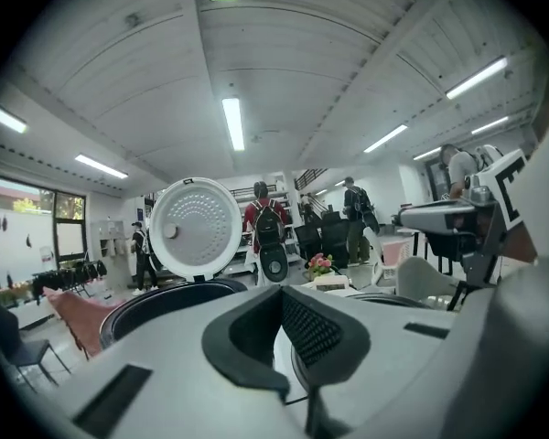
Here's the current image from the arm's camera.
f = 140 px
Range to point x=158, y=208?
around 32.2 cm
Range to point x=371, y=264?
around 227.1 cm
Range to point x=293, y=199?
around 362.2 cm
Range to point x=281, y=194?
around 357.4 cm
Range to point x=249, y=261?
around 240.5 cm
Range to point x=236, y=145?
around 214.1 cm
